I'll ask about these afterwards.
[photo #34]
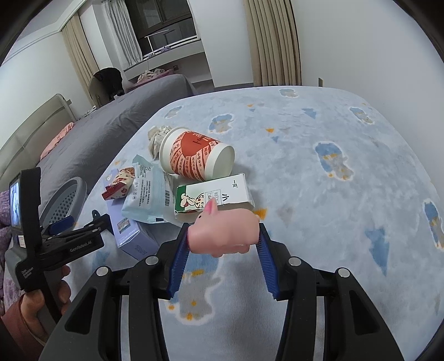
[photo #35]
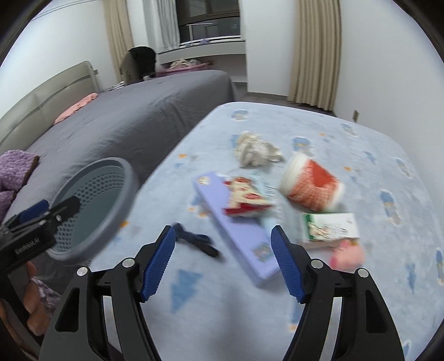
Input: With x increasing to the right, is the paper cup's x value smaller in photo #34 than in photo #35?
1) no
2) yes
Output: 2
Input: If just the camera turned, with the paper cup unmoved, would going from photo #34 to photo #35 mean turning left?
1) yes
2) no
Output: 1
